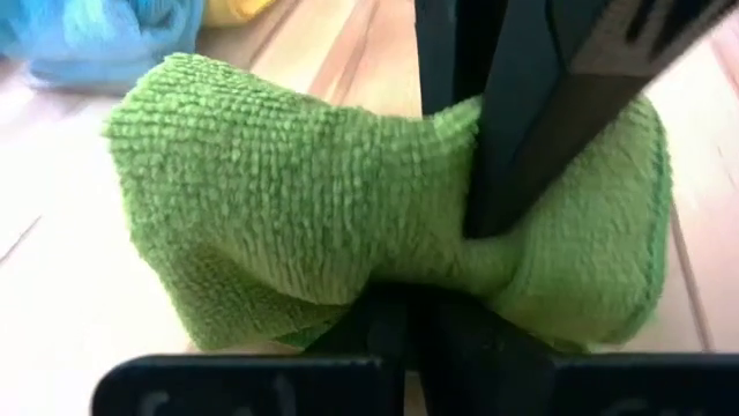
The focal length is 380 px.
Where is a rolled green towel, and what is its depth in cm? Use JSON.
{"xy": [348, 220], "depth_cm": 6.6}
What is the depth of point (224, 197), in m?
0.062
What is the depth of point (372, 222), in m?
0.068
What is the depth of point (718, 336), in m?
0.097
